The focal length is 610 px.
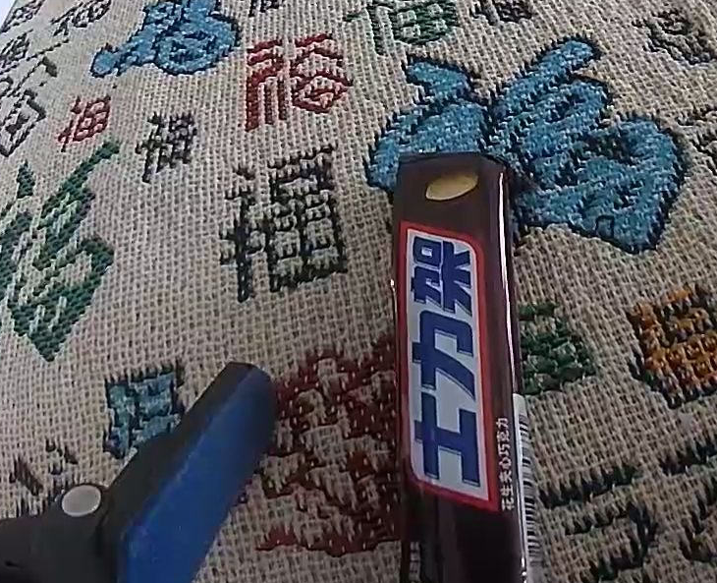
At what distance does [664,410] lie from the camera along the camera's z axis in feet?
0.337

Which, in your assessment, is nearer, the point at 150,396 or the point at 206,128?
the point at 150,396

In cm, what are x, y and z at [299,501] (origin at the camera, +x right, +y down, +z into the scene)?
(-1.3, 4.1, 11.3)

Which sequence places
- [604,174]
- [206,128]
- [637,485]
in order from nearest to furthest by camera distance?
1. [637,485]
2. [604,174]
3. [206,128]

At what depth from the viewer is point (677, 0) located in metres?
0.149

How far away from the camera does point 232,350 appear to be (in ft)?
0.433

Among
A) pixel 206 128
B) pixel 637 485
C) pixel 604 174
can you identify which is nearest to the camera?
pixel 637 485

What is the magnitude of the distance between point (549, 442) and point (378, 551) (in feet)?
0.125

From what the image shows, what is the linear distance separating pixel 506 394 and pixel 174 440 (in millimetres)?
54

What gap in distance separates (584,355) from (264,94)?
11.5cm

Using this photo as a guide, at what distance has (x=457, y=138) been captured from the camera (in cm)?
14.4

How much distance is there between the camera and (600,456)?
103 millimetres

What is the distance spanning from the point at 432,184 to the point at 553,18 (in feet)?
0.271

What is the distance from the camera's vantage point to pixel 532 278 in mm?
122

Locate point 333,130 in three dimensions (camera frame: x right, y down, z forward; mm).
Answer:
(-7, -42, 155)

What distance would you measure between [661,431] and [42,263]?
162 mm

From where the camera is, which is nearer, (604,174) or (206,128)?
(604,174)

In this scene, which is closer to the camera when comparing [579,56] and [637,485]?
[637,485]

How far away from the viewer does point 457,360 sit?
0.098 meters

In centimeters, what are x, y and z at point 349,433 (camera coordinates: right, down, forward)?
(-0.3, 2.8, 11.8)

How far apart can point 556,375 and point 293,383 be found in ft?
0.174

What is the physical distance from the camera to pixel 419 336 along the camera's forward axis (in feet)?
0.335

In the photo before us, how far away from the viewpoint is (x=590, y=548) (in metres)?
0.096
